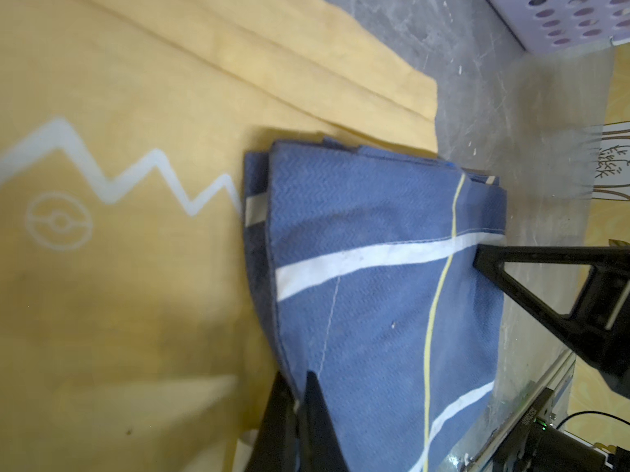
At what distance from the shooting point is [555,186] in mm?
348

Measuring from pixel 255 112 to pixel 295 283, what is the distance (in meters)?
0.049

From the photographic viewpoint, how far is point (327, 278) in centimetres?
9.6

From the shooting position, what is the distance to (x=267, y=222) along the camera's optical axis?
0.079m

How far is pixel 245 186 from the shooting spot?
0.078 metres

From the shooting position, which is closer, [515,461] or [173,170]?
[173,170]

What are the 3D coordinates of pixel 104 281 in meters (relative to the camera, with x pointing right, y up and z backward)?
(-0.048, -0.010, -0.058)

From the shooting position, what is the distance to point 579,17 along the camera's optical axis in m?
0.190

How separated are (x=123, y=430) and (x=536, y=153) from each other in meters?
0.367

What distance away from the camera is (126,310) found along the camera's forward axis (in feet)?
0.204

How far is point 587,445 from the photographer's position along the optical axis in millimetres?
348

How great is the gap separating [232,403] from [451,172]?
0.435ft

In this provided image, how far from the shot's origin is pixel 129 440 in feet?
0.221

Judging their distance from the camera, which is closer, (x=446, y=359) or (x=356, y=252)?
(x=356, y=252)

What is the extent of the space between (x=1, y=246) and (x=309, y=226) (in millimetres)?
70

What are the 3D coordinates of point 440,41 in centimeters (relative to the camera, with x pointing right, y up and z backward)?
(6.9, 10.1, -15.7)

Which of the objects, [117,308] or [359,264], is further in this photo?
[359,264]

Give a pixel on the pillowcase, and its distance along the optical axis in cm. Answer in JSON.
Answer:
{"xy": [372, 298], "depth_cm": 11.4}
